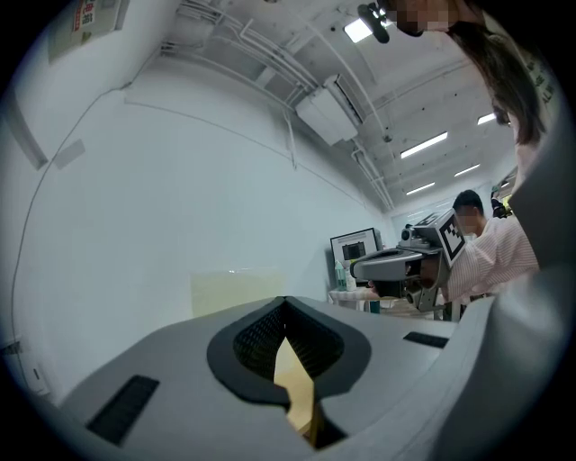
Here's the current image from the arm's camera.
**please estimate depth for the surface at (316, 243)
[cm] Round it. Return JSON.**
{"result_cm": 132}

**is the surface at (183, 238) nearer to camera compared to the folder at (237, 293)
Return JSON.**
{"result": false}

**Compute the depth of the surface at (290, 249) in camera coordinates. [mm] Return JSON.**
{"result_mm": 1058}

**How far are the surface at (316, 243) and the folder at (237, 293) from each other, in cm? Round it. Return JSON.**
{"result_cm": 110}

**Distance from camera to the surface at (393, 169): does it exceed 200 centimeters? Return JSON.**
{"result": true}

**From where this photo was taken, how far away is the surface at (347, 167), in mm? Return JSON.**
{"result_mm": 3185}

